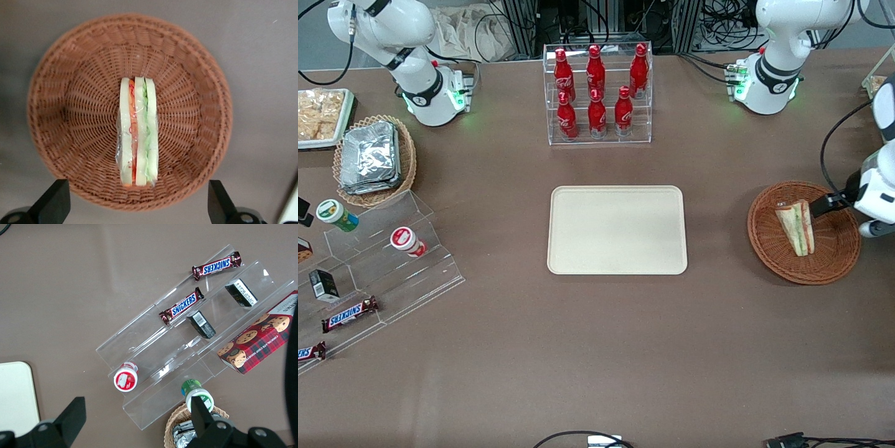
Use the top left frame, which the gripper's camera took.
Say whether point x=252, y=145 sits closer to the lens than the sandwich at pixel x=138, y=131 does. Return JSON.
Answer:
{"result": false}
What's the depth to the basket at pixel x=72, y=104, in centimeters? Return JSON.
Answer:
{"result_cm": 37.9}
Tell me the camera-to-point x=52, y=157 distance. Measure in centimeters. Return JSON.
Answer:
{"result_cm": 36.7}
